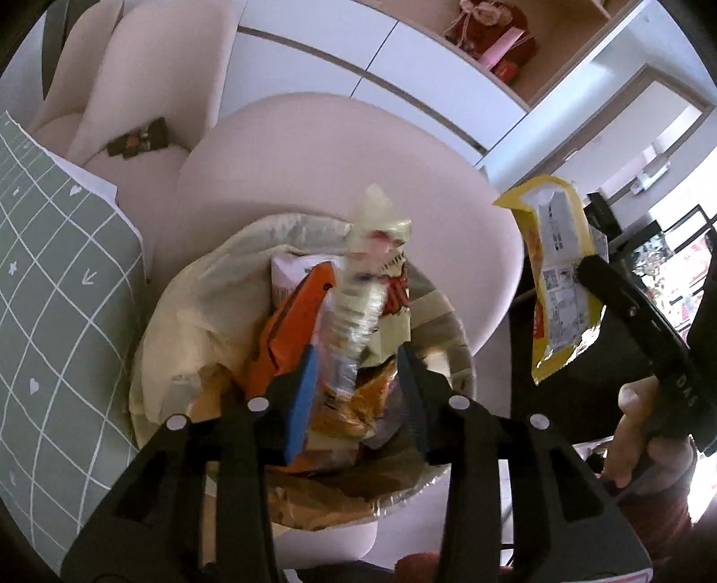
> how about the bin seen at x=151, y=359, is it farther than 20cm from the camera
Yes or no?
no
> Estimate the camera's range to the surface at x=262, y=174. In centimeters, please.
approximately 18cm
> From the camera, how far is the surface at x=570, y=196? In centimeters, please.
approximately 11cm
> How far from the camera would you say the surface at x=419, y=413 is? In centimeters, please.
approximately 8cm
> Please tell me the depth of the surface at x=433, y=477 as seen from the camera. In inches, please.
approximately 5in
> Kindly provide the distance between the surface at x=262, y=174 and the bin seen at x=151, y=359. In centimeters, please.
approximately 15cm
